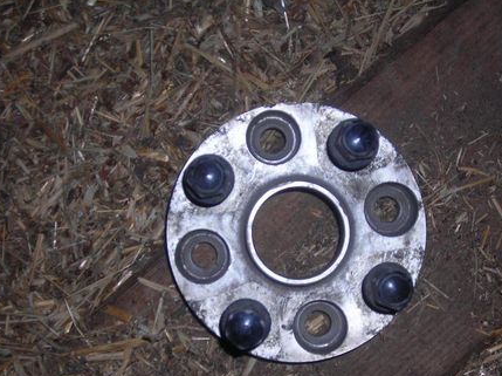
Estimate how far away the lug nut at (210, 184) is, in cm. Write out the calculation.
Edges: (207, 154), (207, 207)
True size ≈ 2.8 cm
Apparent size = 207 - 154 = 53 px
Focal length ≈ 820 px
Depth = focal length * true size / apparent size = 820 * 2.8 / 53 = 43.3 cm
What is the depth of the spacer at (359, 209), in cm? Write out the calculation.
Edges: (165, 232), (427, 232)
True size ≈ 14.4 cm
Apparent size = 427 - 165 = 262 px
Depth = focal length * true size / apparent size = 820 * 14.4 / 262 = 45.1 cm
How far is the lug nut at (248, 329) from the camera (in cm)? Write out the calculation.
Edges: (245, 298), (245, 353)
True size ≈ 2.8 cm
Apparent size = 353 - 298 = 55 px
Depth = focal length * true size / apparent size = 820 * 2.8 / 55 = 41.7 cm
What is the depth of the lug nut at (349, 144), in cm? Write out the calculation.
Edges: (353, 117), (353, 171)
True size ≈ 2.8 cm
Apparent size = 171 - 117 = 54 px
Depth = focal length * true size / apparent size = 820 * 2.8 / 54 = 42.5 cm
